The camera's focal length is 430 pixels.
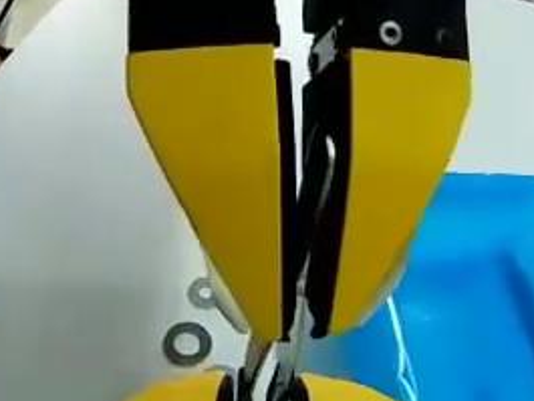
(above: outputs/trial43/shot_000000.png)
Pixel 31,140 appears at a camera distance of 24.3 cm.
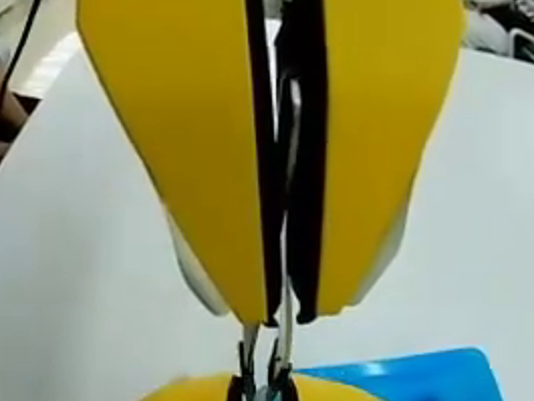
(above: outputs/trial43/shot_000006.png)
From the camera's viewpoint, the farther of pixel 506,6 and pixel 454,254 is pixel 506,6.
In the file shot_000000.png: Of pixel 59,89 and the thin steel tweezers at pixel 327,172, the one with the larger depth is pixel 59,89.
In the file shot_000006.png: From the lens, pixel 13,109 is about 77.5 cm away.
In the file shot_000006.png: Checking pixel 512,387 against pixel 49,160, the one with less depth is pixel 512,387.
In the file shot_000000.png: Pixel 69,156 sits 23.6 cm from the camera.
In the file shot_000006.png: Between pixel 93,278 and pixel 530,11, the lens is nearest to pixel 93,278.
